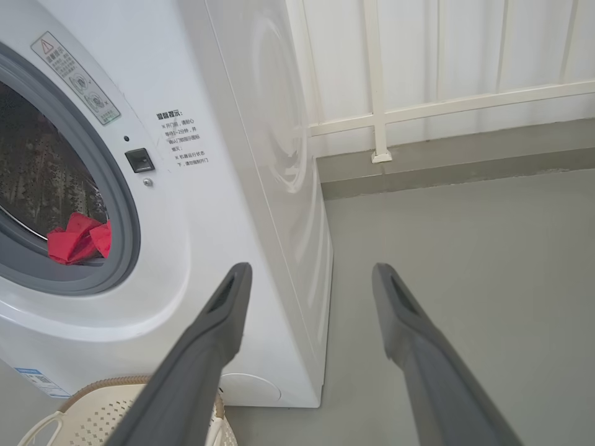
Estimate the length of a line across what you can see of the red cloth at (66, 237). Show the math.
Actual size ≈ 7.2 cm
Edges: (49, 234), (93, 243)
Apparent size = √((93 − 49)² + (243 − 234)²) = 45 px
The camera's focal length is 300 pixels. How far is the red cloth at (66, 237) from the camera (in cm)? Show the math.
Depth = focal length × actual size ÷ apparent size = 300 × 7.2 ÷ 45 = 48.0 cm
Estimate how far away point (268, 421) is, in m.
0.537
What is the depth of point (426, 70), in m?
1.038
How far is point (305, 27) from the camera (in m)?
1.010
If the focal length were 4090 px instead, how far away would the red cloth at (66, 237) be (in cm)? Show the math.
Depth = focal length × actual size ÷ apparent size = 4090 × 7.2 ÷ 45 = 654.4 cm
